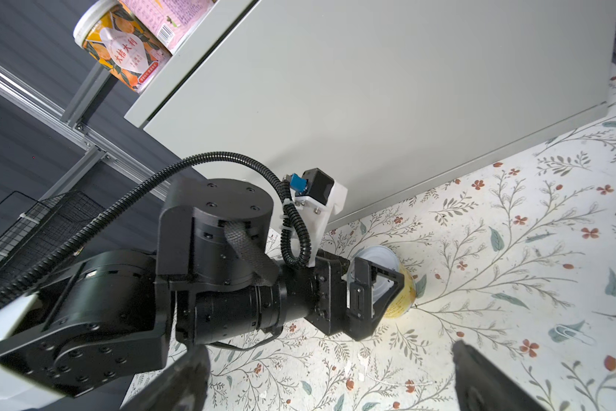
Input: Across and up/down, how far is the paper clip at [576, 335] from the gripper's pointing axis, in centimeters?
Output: Right: 22.7 centimeters, down: 10.8 centimeters
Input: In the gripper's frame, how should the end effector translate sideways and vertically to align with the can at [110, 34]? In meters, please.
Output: Left: 0.245 meters, up: 0.132 meters
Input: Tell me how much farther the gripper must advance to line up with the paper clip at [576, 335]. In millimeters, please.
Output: 95 millimeters
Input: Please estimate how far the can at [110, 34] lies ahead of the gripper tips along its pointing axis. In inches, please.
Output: 10.9 inches
